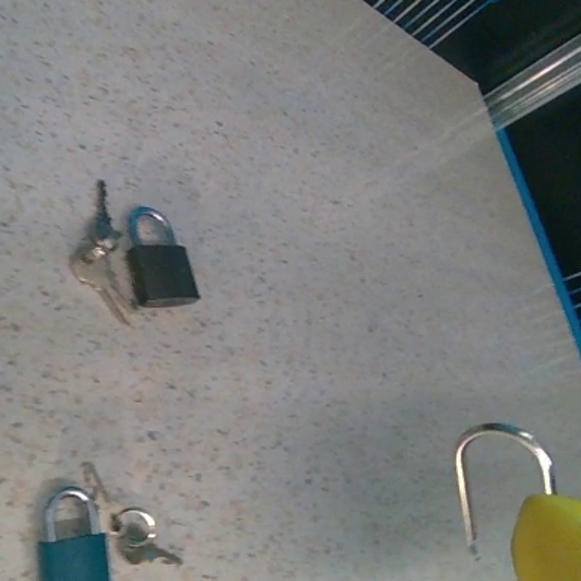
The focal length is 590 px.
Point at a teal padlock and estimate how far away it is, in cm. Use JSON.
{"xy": [74, 565], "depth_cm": 20.0}
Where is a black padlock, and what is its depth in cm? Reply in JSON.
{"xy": [161, 273], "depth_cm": 27.4}
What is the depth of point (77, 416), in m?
0.233
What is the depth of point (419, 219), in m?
0.502
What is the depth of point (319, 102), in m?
0.462
